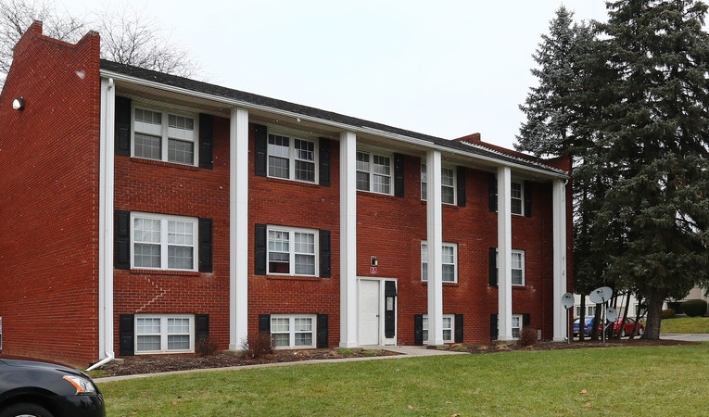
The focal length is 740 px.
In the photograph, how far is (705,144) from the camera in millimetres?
27791

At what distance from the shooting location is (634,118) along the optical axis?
26245 mm

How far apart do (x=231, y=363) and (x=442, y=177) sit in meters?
11.7

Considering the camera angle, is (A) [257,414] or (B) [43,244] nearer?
(A) [257,414]

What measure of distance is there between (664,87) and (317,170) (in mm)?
12982

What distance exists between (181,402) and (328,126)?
37.7 ft

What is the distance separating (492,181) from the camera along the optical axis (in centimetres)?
2657

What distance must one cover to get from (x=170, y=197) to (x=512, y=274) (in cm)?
1391

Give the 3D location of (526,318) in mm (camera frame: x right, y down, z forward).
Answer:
(6245, 4014, 27501)

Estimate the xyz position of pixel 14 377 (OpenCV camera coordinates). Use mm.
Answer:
(-2931, 1459, 6132)

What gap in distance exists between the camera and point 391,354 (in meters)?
18.7

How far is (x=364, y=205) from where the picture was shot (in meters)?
22.2

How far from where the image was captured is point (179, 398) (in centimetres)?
1047

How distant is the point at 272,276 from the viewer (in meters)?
19.6

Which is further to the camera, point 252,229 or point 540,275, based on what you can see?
point 540,275

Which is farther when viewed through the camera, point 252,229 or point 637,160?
point 637,160

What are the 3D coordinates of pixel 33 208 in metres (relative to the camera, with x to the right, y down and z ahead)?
(-8.84, 0.01, 19.72)

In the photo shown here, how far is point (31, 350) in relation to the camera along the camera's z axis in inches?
766

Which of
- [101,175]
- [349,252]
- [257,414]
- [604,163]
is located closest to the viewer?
[257,414]

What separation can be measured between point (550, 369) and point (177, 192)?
9.70m

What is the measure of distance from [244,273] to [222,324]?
5.36 ft

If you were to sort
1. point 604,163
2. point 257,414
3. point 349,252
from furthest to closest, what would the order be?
point 604,163 > point 349,252 > point 257,414

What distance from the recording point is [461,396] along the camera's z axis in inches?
415
